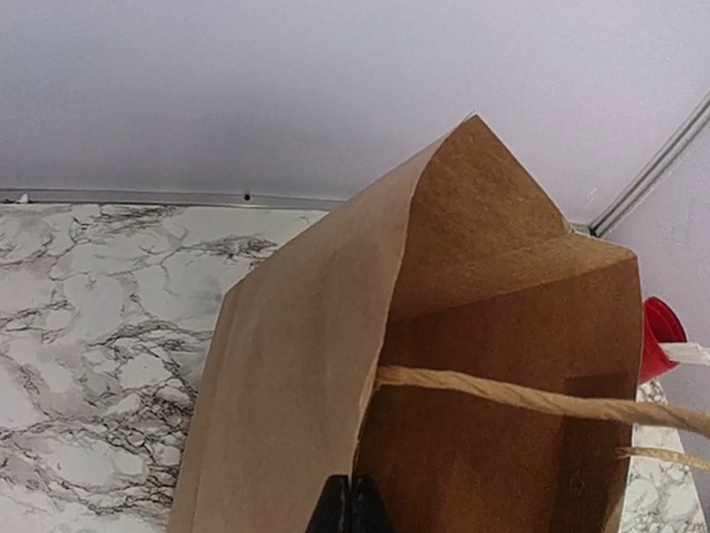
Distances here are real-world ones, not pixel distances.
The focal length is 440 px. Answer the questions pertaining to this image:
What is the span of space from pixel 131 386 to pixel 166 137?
0.32 meters

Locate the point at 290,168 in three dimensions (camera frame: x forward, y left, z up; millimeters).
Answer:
(616, 93, 141)

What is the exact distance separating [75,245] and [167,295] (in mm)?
150

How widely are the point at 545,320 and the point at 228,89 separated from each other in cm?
44.4

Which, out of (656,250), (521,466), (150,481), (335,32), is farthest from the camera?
(656,250)

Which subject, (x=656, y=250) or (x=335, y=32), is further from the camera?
(x=656, y=250)

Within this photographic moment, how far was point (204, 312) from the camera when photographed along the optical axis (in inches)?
19.54

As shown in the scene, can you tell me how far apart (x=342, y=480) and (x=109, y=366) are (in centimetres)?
43.2

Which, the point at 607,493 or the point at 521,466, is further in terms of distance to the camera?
the point at 521,466

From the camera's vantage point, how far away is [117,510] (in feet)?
1.11

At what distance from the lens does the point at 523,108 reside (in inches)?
23.18

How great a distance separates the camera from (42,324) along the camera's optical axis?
41.6 centimetres

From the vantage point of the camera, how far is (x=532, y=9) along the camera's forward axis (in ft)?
1.49

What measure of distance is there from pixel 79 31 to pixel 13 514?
515mm

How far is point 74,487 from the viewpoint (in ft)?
1.10

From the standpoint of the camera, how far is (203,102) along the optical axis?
49.3 cm

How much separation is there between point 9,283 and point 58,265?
2.81 inches

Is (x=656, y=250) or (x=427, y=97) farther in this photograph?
(x=656, y=250)

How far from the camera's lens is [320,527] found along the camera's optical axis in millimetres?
70

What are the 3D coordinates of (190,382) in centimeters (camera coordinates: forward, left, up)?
(44.3, 17.9, -12.7)

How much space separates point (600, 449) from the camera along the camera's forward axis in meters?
0.17

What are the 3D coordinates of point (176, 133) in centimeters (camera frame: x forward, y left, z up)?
(52.0, 23.2, 17.3)

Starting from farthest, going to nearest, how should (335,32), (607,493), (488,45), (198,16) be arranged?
(488,45)
(335,32)
(198,16)
(607,493)
